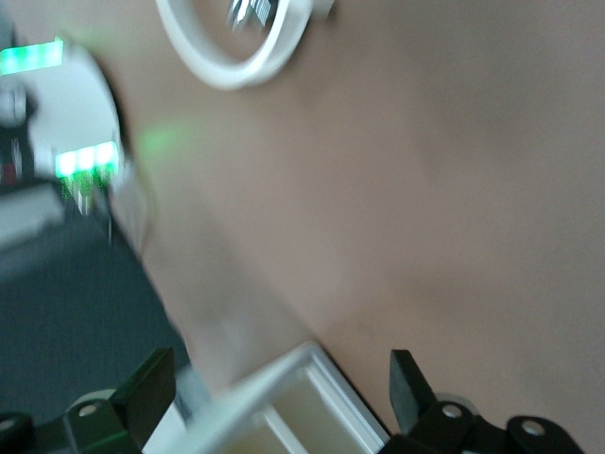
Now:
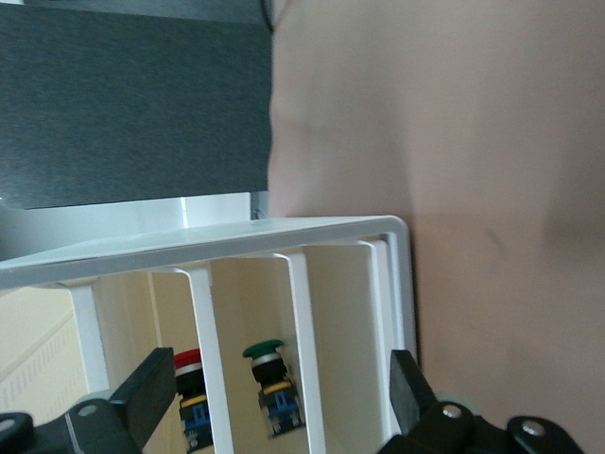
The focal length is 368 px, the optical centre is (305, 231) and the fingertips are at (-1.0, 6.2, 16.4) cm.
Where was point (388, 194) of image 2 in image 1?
[294, 329]
